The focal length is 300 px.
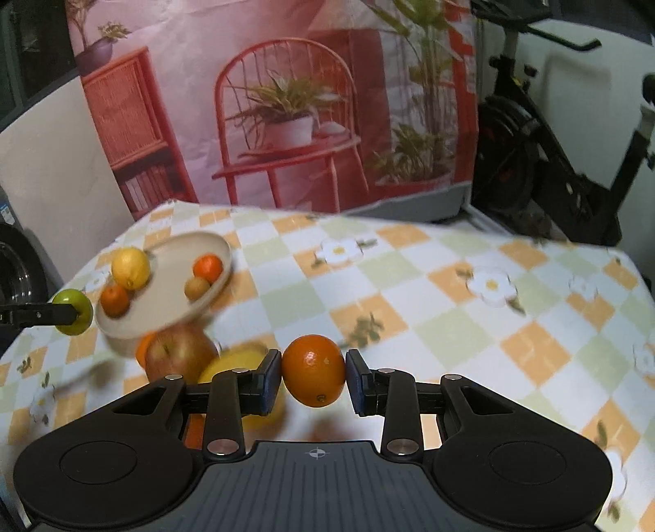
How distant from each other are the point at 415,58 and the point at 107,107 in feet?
3.059

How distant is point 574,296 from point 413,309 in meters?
0.193

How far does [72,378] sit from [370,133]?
3.197ft

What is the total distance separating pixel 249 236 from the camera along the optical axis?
1.417ft

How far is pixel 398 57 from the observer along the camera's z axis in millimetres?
732

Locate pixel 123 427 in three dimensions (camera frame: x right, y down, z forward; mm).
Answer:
(-45, 33, 56)

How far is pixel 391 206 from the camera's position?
3.508ft

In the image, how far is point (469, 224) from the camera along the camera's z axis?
121.0cm

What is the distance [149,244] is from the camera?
47.8 centimetres

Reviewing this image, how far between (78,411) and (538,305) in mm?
491

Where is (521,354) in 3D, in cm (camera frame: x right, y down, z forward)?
(17.7, 5.9, 21.1)

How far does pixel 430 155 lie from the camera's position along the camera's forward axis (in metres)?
0.978

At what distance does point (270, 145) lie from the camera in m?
0.817

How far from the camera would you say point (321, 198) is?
0.969m

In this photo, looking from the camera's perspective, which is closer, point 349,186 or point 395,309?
point 395,309

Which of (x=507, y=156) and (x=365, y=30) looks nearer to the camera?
(x=365, y=30)

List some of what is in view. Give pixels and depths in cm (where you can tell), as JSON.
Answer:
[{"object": "plate", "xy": [172, 295], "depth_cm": 34.6}, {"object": "red apple", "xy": [180, 354], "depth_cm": 20.9}, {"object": "yellow fruit", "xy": [238, 362]}]

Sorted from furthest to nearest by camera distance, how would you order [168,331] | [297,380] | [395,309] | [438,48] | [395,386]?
[438,48] > [395,309] > [168,331] > [297,380] > [395,386]
